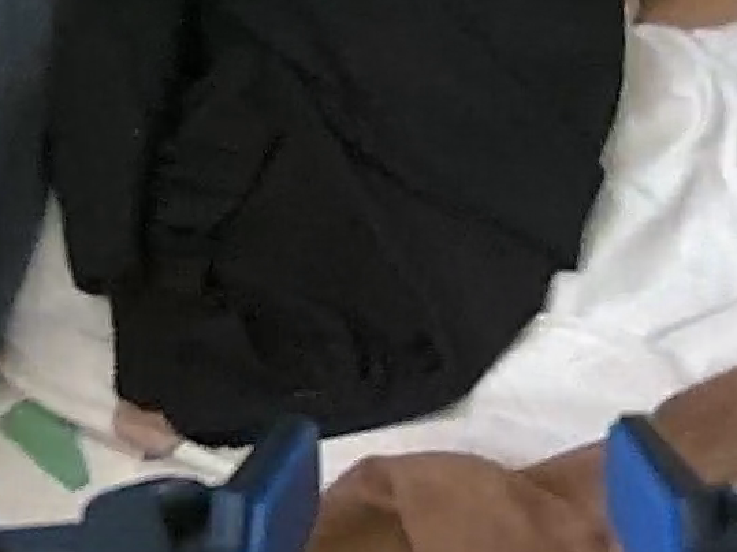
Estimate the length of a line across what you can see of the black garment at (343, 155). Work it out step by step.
Physical size ≈ 26.0 cm
Opposite edges: (62, 204), (615, 108)
Apparent size = √((615 − 62)² + (204 − 108)²) = 561 px
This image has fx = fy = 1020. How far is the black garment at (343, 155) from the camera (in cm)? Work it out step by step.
Distance = focal length × physical size ÷ apparent size = 1020 × 26.0 ÷ 561 = 47.3 cm
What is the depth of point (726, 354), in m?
0.43
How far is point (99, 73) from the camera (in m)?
0.44
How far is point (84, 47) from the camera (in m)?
0.45
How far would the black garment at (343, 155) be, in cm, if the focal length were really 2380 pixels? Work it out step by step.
Distance = focal length × physical size ÷ apparent size = 2380 × 26.0 ÷ 561 = 110.3 cm
